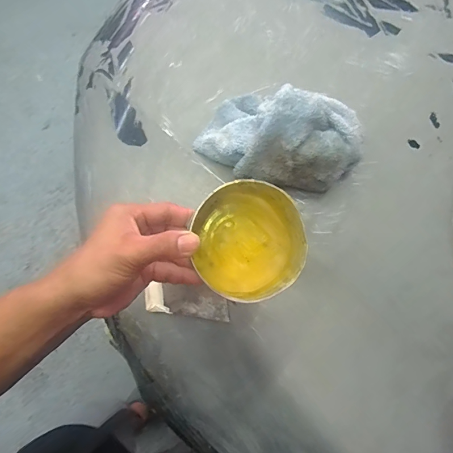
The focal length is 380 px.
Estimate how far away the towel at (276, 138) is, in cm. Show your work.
Edge pixels: (209, 123), (361, 156)
Physical size: about 19.1 cm
Size in the image = sqrt((361 - 209)^2 + (156 - 123)^2) = 156 px
Distance from the camera = focal length * physical size / size in the image = 380 * 19.1 / 156 = 46.5 cm
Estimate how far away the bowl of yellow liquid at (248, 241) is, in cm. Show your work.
Edge pixels: (247, 179), (247, 303)
Physical size: about 11.1 cm
Size in the image = 303 - 179 = 124 px
Distance from the camera = focal length * physical size / size in the image = 380 * 11.1 / 124 = 34.0 cm
